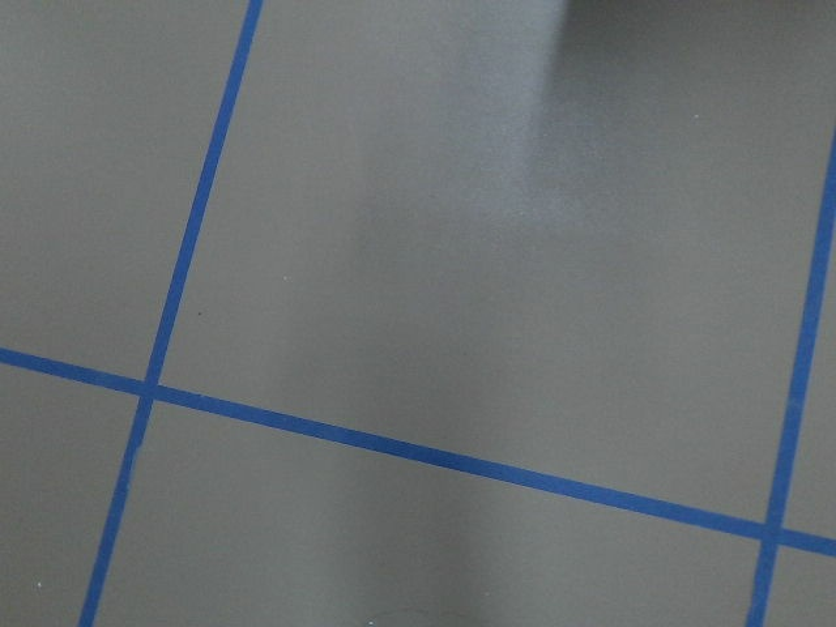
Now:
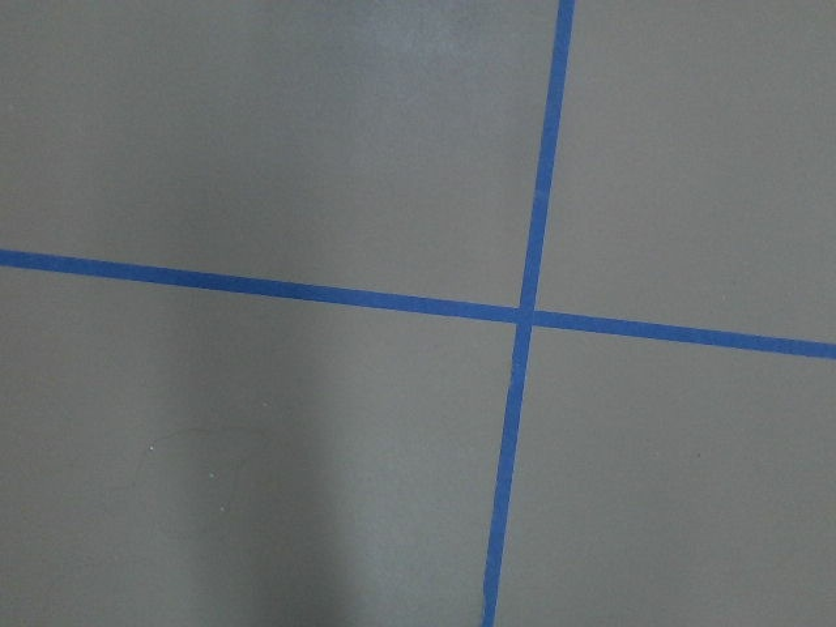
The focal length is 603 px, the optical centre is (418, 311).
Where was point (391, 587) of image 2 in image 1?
out of view
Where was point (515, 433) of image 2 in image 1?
out of view
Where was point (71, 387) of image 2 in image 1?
[278, 549]
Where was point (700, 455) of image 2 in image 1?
out of view
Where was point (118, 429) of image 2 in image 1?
[313, 595]
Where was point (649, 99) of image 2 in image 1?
out of view
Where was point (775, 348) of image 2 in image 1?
out of view
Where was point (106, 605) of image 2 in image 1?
out of view
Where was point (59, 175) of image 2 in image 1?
[295, 358]
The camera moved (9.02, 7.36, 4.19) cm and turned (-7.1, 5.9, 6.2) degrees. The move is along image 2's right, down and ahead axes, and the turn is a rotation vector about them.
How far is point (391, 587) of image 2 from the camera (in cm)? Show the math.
In image 1: out of view, so can't triangulate
Estimated depth ≈ 38.0 cm
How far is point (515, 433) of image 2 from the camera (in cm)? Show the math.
In image 1: out of view, so can't triangulate
Estimated depth ≈ 38.2 cm
